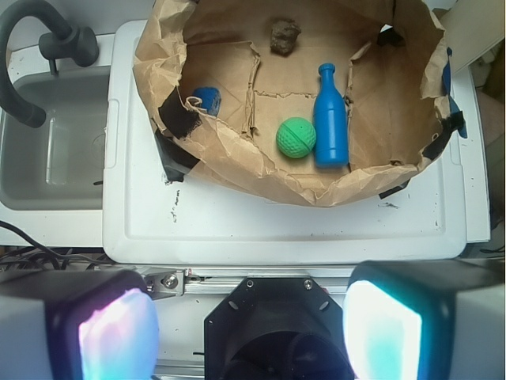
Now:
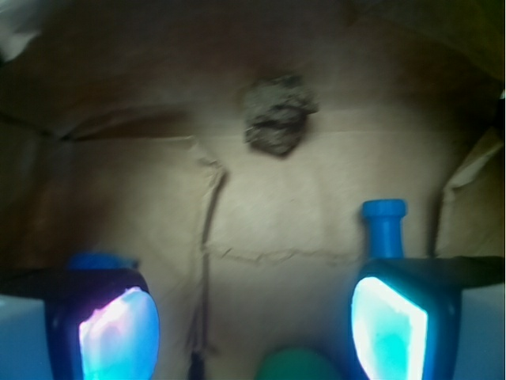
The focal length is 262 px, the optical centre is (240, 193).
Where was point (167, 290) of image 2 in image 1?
[235, 108]
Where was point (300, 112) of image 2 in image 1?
[294, 31]
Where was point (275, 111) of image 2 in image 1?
[284, 31]
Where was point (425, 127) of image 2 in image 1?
[346, 46]
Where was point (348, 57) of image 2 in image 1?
[313, 14]
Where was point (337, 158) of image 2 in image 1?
[309, 57]
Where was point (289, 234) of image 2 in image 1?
[289, 86]
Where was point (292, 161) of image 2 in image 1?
[289, 58]
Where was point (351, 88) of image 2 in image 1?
[315, 28]
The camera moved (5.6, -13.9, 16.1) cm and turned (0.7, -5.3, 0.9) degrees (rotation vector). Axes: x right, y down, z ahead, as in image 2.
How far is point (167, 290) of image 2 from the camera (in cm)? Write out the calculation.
Same point in image 1: (235, 108)
Lens distortion: small
Without the rotation = (235, 108) rotated by (-0.7, 5.3, -0.9) degrees = (258, 111)
Parallax in y = 111 − 290 = -179 px
Pixels from centre = 111 − 193 = -82 px
Depth = (focal length × move down − pixels from centre × move ahead) / parallax = (262 × (-13.9) − (-82) × 16.1) / (-179) = (-3641.8 − (-1320.2)) / (-179) = -2321.6 / (-179) = 13.0 cm
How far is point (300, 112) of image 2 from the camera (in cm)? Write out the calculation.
Same point in image 1: (294, 31)
Lens distortion: too large to triangulate
Estimated depth ≈ 10.7 cm
